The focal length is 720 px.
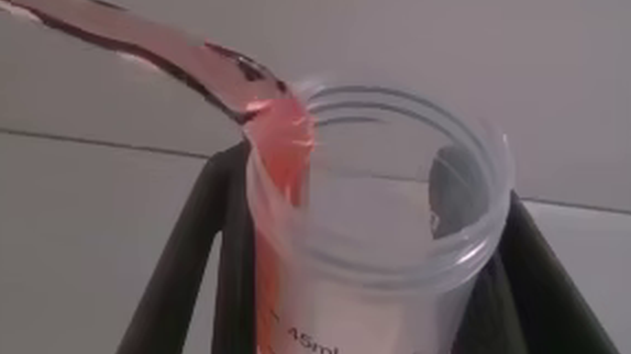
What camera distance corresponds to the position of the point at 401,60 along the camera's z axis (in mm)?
1146

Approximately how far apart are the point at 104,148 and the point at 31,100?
14.2 cm

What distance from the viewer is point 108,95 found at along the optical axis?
1.130 meters

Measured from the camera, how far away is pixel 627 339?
107.9 cm

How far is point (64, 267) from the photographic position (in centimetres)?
103.6

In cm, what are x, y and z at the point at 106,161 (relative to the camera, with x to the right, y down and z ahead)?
(-32.8, -2.4, 110.8)

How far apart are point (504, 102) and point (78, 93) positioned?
677 millimetres

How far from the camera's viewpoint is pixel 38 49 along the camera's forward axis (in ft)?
3.703

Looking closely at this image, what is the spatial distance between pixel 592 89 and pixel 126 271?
2.558ft

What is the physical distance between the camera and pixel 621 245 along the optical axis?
112.5 centimetres

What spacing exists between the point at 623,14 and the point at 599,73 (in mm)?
103

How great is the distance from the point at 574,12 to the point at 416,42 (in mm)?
259

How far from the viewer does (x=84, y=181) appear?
1091 millimetres

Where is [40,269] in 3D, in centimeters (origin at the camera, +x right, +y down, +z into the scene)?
(-40.5, 13.6, 103.1)

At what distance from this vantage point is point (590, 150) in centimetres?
115.0

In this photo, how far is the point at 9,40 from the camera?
112.6cm

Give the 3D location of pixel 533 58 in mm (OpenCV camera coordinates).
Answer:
(344, -187, 1155)
